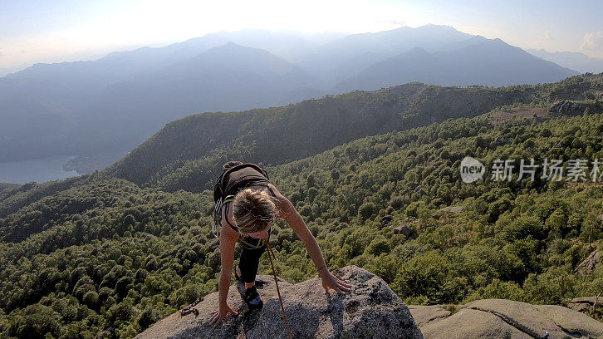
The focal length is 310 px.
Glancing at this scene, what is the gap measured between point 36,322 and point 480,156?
58136 mm

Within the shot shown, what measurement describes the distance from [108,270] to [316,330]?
52686 mm

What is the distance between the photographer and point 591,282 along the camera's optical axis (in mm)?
9617

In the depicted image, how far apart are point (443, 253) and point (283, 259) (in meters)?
21.6

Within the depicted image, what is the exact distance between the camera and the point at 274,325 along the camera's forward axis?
4657 mm

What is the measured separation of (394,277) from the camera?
1358 centimetres

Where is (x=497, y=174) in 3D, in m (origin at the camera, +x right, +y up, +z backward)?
(22.52, -0.64, -34.73)

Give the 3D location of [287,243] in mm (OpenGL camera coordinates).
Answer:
(-1860, -10372, -43623)

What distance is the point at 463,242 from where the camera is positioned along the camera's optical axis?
22325mm

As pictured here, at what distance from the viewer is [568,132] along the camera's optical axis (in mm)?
35769

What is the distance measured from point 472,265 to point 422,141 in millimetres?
59828

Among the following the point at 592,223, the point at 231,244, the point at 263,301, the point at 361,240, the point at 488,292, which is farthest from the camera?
the point at 361,240

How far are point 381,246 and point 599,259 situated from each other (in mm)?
14818

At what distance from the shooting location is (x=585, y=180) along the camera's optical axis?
83.6 ft

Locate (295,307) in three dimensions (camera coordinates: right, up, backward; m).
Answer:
(-0.09, -2.13, -4.79)

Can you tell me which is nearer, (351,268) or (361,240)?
(351,268)

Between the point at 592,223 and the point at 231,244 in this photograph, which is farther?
the point at 592,223

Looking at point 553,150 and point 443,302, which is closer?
point 443,302

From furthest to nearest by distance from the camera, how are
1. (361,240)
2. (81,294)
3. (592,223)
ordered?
(81,294) → (361,240) → (592,223)

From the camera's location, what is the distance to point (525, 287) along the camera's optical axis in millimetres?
10813

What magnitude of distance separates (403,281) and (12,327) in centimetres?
4705

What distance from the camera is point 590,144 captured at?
1155 inches

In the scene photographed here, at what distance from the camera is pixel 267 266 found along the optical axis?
120 feet
